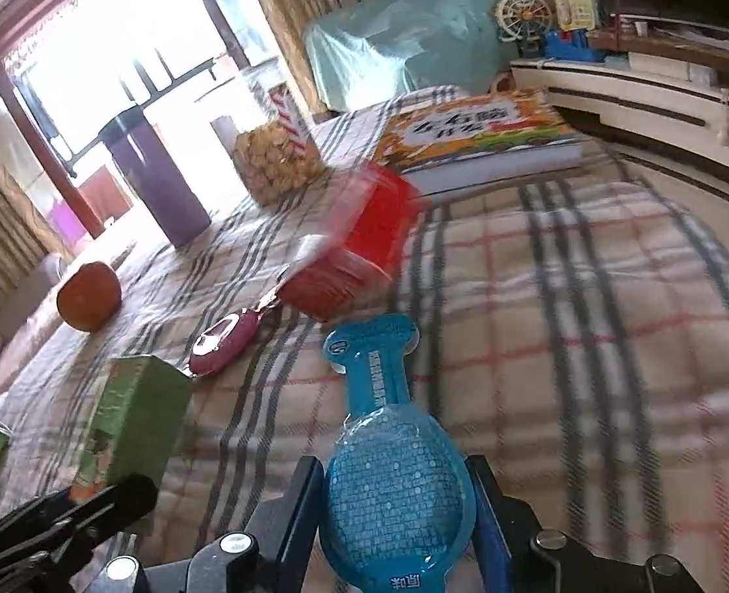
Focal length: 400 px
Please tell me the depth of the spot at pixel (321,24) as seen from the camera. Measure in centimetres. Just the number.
188.4

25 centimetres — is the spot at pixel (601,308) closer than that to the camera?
yes

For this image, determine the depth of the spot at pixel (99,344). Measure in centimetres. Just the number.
37.3

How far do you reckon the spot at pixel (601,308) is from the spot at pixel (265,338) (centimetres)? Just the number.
17.9

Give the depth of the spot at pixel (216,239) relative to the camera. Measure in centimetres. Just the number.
42.3

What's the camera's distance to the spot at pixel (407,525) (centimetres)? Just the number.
8.7

